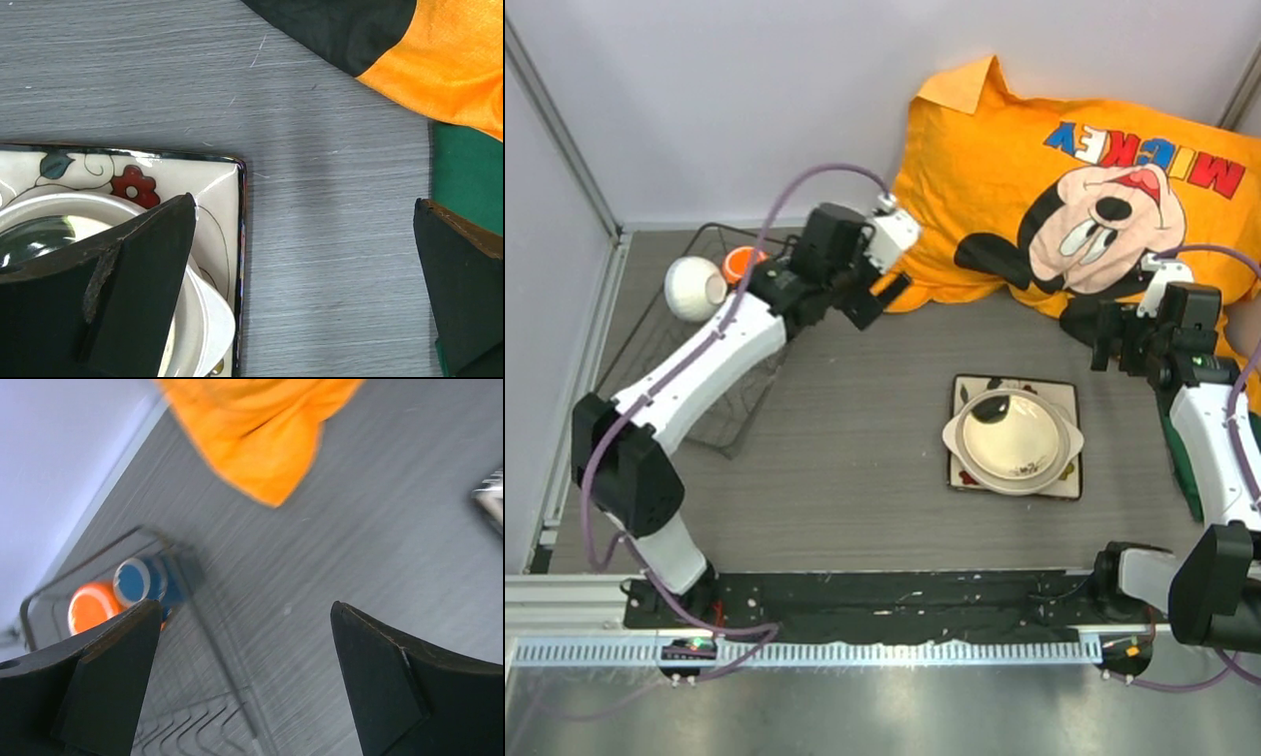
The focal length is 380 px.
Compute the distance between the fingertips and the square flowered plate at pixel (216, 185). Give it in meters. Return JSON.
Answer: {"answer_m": 0.142}
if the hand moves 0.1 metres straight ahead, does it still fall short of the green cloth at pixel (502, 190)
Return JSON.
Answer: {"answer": false}
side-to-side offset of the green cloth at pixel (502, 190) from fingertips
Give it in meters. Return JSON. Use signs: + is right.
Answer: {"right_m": 0.143}
